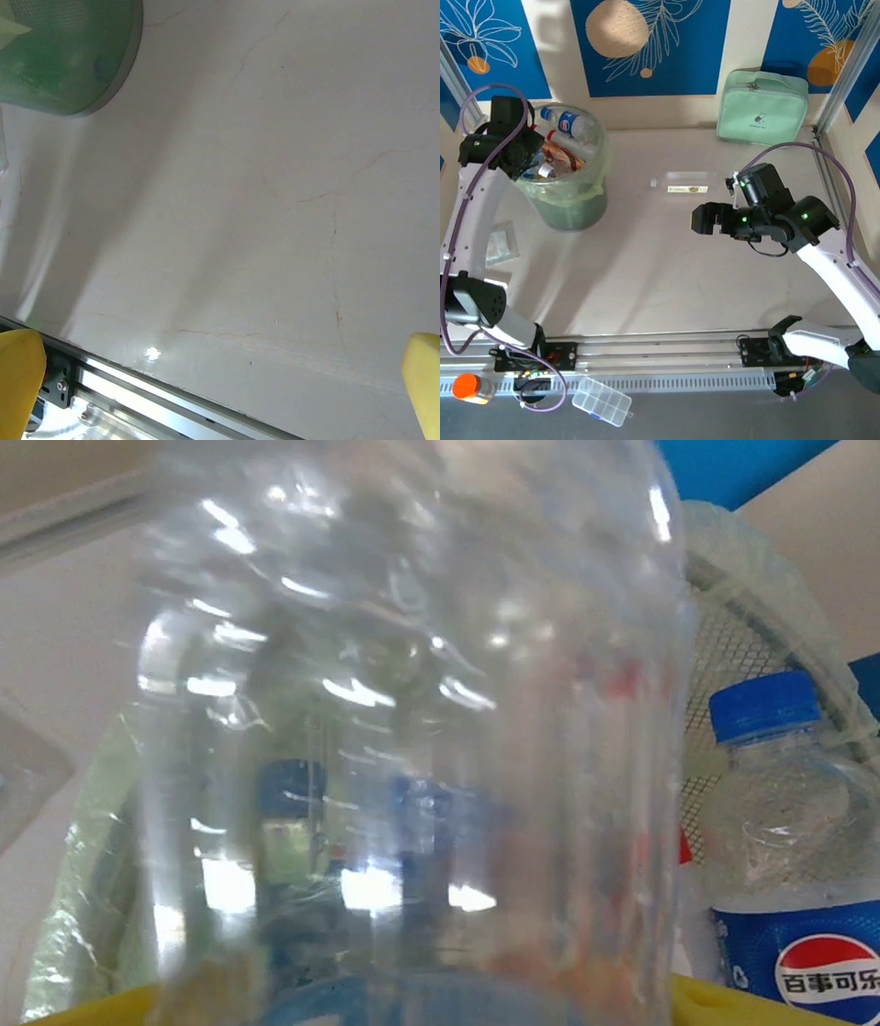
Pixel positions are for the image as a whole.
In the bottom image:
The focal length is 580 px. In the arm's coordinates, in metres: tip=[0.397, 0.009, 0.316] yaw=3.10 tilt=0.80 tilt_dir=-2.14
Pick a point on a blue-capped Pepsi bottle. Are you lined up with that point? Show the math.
Blue-capped Pepsi bottle: pixel (800, 877)
Going straight down, the gripper lands at: (200, 942)
Offset right in the picture ≈ 0.128 m
Offset up in the picture ≈ 0.023 m
Picture right, in the arm's axes = (cos(yaw), sin(yaw)) = (cos(3.10), sin(3.10)) = (-0.999, 0.042)
Picture up, in the arm's axes = (-sin(yaw), cos(yaw)) = (-0.042, -0.999)
Move = offset right · picture right + offset up · picture up = 0.128 · (-0.999, 0.042) + 0.023 · (-0.042, -0.999) = (-0.129, -0.018) m
Target = tip + move = (0.397, 0.009) + (-0.129, -0.018) = (0.268, -0.009) m
Length of the move = √((-0.129)² + (-0.018)²) = 0.130 m
Lined up (within 0.02 m)? 0.130 ≥ 0.02, so no
